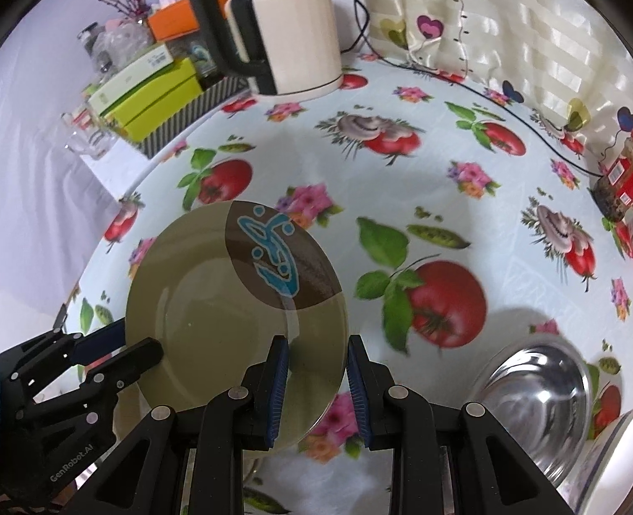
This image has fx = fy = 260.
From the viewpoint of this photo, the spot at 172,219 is 0.250 m away.
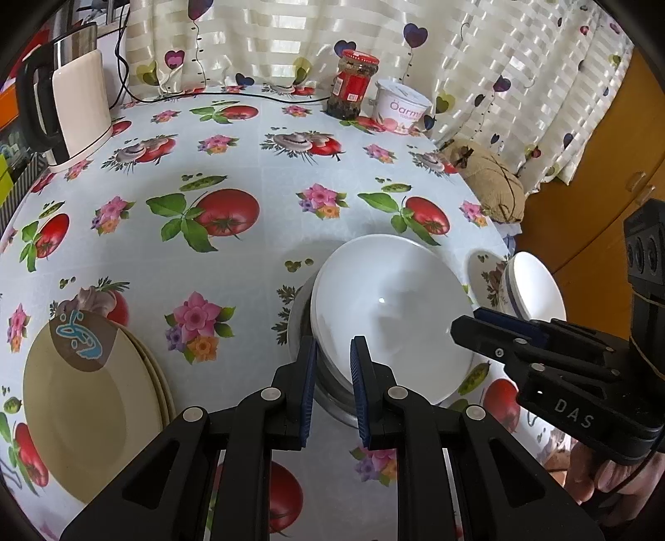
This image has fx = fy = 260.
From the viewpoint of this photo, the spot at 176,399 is 0.143 m away.
